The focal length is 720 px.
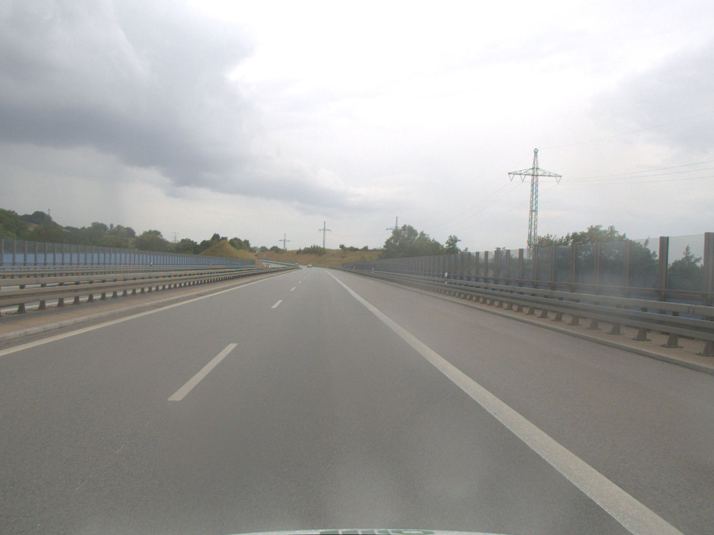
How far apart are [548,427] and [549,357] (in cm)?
572

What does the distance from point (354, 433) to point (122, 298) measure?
21037mm

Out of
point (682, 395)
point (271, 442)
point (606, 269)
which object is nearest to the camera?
point (271, 442)

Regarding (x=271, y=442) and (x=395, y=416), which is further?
(x=395, y=416)

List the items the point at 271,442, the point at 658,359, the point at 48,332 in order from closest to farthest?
the point at 271,442 < the point at 658,359 < the point at 48,332

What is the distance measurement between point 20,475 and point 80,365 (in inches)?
230

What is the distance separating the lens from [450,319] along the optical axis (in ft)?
70.1

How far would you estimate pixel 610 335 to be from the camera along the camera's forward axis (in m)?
16.1

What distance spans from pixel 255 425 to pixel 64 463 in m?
1.91

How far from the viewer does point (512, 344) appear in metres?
14.6

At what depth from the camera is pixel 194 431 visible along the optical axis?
658 centimetres

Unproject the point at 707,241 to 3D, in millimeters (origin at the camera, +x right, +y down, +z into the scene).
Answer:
(7227, -501, 15038)

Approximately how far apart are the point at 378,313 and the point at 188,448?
18.0 metres

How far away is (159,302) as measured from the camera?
87.7 feet

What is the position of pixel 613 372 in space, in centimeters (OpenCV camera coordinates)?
(382, 149, 1086)

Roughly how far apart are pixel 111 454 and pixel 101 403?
2.20 m

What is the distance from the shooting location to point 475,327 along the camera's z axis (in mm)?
18628

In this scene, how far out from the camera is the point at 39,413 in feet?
24.4

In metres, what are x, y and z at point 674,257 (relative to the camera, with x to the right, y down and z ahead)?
(7.43, -0.22, 17.09)

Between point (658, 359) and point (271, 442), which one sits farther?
point (658, 359)

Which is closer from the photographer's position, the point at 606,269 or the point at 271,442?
the point at 271,442

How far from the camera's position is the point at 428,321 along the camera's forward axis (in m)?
20.4

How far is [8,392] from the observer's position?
328 inches
